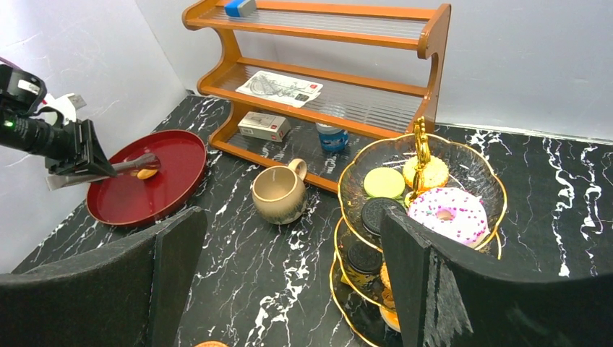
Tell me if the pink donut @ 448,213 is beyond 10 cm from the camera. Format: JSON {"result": true}
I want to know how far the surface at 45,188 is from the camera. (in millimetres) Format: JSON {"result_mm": 735}
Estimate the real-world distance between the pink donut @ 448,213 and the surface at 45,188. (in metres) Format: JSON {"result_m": 0.874}
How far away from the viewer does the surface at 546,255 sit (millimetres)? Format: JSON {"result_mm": 484}
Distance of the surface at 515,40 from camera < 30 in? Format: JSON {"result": true}
